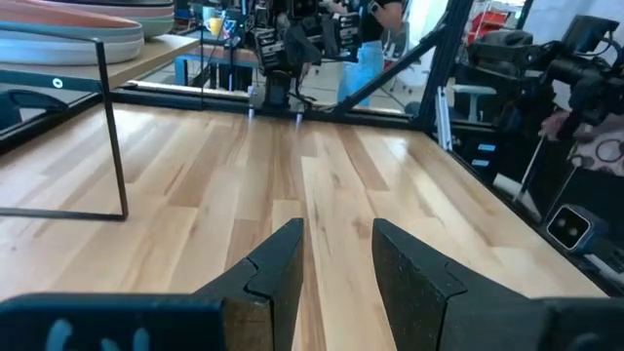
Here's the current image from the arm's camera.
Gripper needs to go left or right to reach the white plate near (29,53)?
Left

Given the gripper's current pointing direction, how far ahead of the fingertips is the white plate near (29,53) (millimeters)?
About 192mm

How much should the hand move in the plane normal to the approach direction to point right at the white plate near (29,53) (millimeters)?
255mm left / 65mm up

